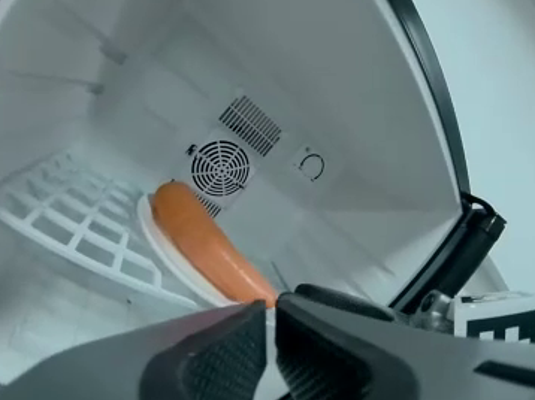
width (the fan grille at (221, 164)) ... 8.4 centimeters
line length the orange food at (181, 215) to the fan grille at (221, 164) ... 11.6 centimeters
the orange food at (181, 215) depth ... 22.2 centimeters
